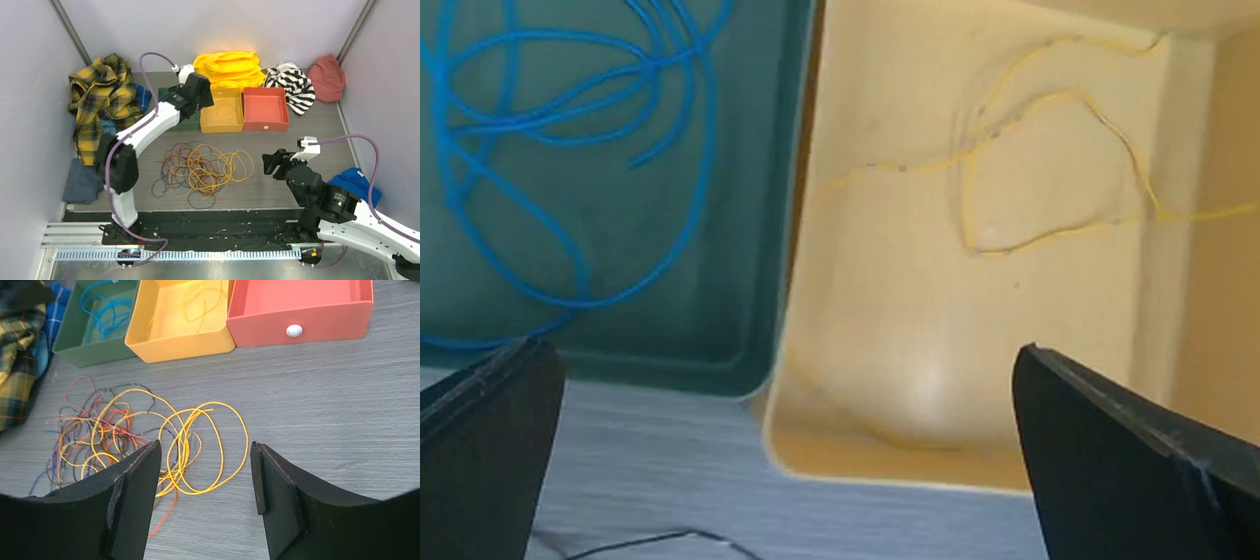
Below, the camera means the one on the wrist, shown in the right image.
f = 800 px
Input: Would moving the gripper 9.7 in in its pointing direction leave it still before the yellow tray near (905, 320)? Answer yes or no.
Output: No
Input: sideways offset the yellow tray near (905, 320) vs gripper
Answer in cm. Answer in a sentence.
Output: Lining my fingers up with the yellow tray near (905, 320) takes a sideways move of 4.5 cm right.
